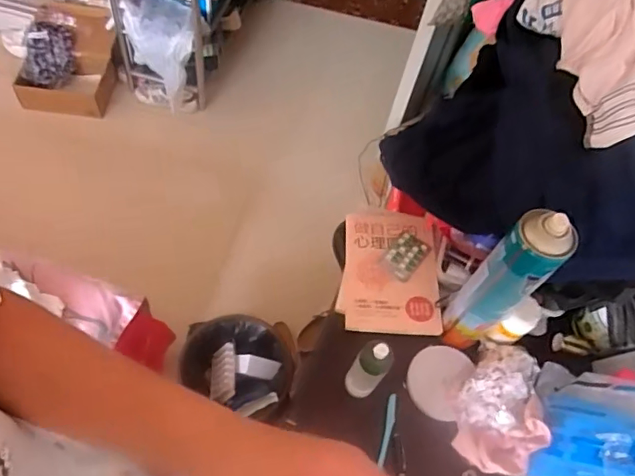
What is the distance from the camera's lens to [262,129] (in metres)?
2.209

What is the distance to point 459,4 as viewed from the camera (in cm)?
132.1

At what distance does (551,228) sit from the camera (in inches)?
22.99

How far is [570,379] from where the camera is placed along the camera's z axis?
716 mm

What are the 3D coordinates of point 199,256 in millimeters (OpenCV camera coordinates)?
(-596, 96, 2591)

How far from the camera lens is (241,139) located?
2256mm

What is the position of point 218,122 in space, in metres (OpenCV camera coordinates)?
(-0.422, -0.486, 2.198)

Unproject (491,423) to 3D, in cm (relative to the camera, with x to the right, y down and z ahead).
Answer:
(23.4, 25.3, 73.1)

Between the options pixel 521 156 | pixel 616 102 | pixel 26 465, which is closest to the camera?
pixel 26 465

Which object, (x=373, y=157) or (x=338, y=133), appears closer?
(x=373, y=157)

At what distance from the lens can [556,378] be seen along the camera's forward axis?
0.732 m

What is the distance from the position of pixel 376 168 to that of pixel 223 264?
105.3 centimetres

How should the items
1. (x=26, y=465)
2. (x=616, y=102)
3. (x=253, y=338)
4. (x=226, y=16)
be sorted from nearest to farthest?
(x=26, y=465), (x=616, y=102), (x=253, y=338), (x=226, y=16)

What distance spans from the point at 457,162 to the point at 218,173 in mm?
1747

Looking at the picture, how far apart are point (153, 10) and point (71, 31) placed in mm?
412

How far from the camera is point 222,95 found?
2.218 metres

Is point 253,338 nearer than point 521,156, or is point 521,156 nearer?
point 521,156

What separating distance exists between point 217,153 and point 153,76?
524mm

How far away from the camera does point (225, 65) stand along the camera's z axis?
7.592 feet

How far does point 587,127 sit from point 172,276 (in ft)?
7.447

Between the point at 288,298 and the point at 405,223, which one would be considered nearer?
the point at 405,223

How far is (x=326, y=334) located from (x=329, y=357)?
0.037 metres

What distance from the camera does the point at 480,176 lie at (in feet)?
2.426
